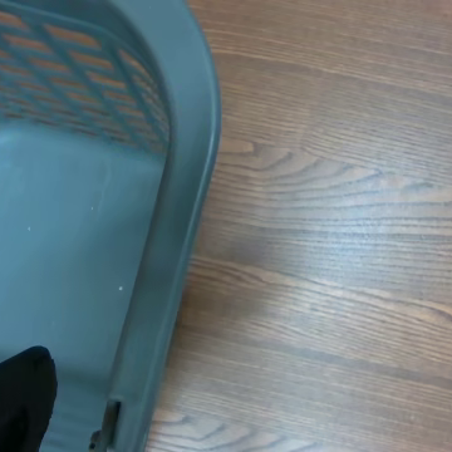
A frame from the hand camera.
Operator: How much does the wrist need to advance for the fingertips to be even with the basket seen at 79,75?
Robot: Still 195 millimetres.
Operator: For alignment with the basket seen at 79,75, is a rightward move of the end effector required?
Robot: No.
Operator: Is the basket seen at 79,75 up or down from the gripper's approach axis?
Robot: Shift up.
